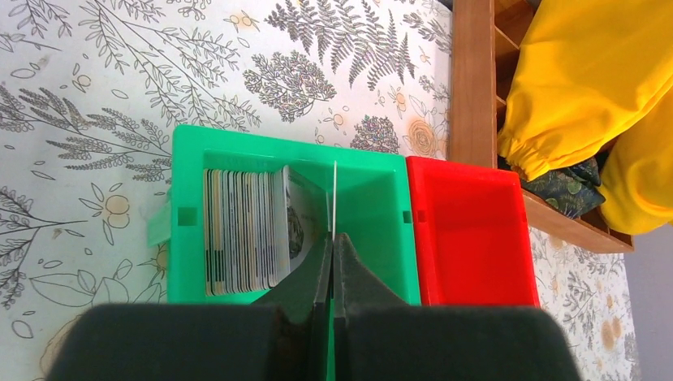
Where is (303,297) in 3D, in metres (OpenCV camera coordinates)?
(-0.008, 0.025, 0.081)

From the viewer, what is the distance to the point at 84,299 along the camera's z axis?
0.17 metres

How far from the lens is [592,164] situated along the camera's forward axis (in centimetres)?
34.5

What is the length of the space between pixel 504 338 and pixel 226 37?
25.3cm

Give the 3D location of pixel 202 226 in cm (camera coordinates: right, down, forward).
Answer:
(-5.0, 1.3, 13.0)

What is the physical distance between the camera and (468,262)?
0.27 meters

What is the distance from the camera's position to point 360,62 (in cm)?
30.9

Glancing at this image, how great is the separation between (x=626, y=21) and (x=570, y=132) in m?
0.13

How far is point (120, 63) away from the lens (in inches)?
7.68

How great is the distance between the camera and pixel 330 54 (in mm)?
290

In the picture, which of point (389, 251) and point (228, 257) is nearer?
point (228, 257)

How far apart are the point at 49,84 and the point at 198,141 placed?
10.5 cm

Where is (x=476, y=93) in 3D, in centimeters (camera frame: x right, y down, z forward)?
(14.1, -9.7, 34.9)

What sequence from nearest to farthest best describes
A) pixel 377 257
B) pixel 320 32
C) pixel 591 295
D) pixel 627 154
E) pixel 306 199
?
1. pixel 306 199
2. pixel 377 257
3. pixel 320 32
4. pixel 627 154
5. pixel 591 295

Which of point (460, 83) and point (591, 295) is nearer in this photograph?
point (460, 83)

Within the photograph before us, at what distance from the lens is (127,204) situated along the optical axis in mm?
183

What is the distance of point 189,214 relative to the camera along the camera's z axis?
12.8 centimetres

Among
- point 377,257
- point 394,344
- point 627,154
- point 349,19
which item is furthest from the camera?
point 627,154

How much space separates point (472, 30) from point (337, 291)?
387mm

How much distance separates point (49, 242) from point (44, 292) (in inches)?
0.88

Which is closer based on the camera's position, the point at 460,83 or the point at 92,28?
the point at 92,28

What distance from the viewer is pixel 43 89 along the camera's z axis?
0.566ft

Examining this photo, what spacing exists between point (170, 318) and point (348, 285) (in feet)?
0.20
